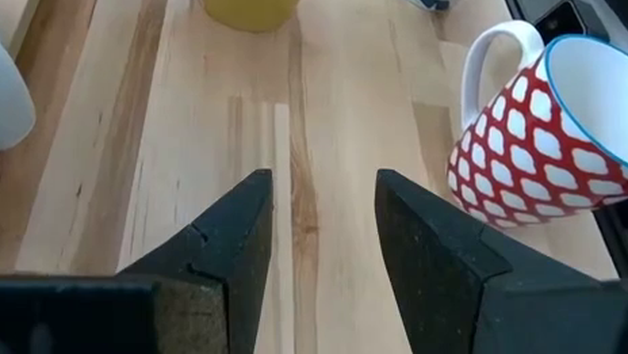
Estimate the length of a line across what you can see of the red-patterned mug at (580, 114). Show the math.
True size ≈ 9.6 cm
Edge pixels: (565, 214), (593, 39)
Size in the image = √((593 − 565)² + (214 − 39)²) = 177 px
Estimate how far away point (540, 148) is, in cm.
21.4
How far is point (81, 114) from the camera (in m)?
0.24
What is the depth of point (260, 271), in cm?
8.6
